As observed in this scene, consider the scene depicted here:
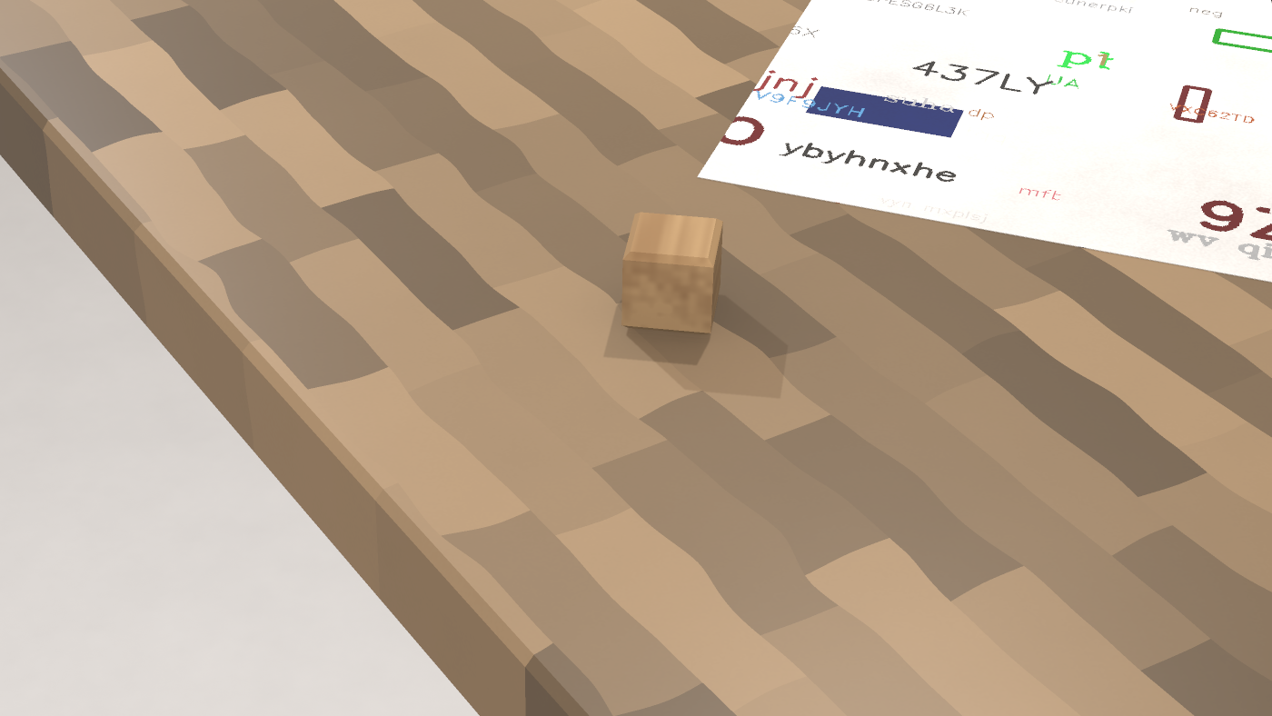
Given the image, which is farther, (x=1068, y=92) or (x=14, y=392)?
(x=14, y=392)

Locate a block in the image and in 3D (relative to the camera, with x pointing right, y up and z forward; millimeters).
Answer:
[671,273], at (8, 19, 526)

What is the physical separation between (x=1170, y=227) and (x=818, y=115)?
0.10 metres

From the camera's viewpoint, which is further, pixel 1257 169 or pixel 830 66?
pixel 830 66

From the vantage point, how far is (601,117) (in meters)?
0.62

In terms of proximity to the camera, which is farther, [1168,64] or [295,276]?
[1168,64]

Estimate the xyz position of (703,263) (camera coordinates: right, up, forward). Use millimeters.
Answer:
(15, 21, 525)

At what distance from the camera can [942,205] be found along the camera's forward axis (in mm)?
585

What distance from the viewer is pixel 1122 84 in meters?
0.64

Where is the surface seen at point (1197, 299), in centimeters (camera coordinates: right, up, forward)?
(12.9, 1.3, 55.2)

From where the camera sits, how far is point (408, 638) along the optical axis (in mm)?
1777

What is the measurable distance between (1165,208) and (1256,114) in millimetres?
59

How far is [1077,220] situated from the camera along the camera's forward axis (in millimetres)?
580

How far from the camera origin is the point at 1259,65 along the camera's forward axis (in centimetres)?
65.0

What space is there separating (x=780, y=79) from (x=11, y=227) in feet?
5.67

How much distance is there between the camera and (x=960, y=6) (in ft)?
2.22

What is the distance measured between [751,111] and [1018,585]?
0.20 m

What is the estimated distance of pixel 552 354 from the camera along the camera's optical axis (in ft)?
1.73
